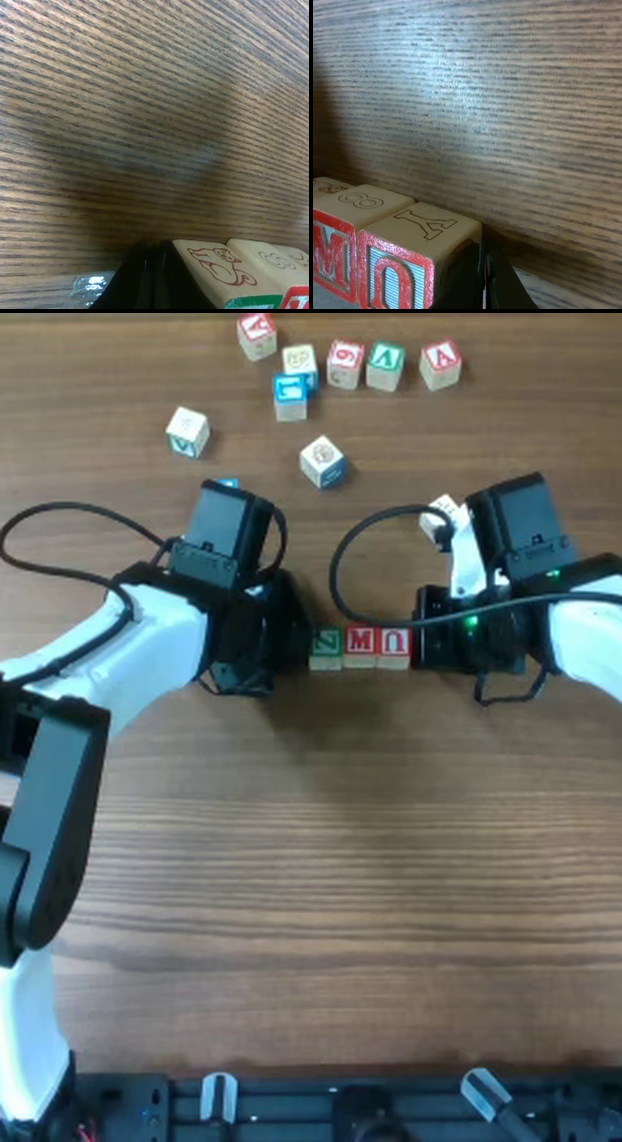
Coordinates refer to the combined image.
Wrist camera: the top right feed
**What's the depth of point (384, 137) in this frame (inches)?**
4.8

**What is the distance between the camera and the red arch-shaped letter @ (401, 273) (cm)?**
8.3

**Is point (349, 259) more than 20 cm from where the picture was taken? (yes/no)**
no

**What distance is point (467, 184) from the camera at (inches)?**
4.1

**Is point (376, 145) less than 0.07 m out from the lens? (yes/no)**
no

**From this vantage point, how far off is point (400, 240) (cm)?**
8.6

